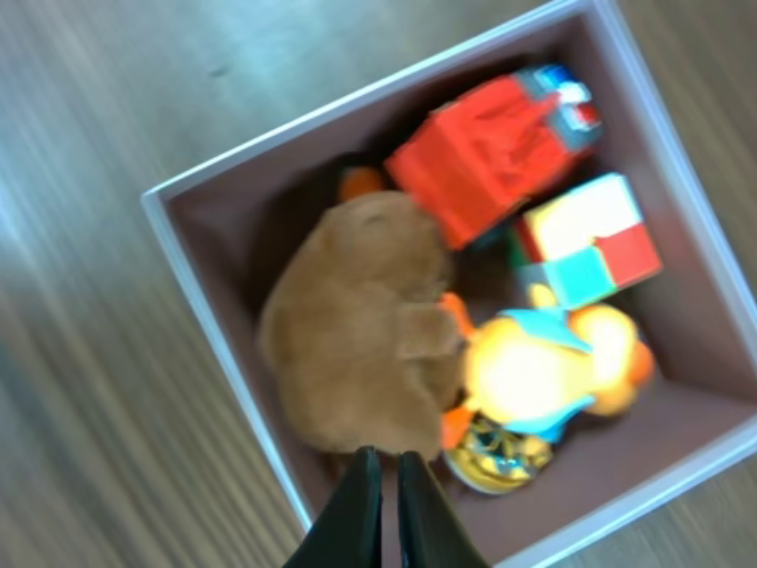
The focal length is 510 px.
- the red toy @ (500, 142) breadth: 4.7 cm
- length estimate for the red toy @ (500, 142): 8.5 cm
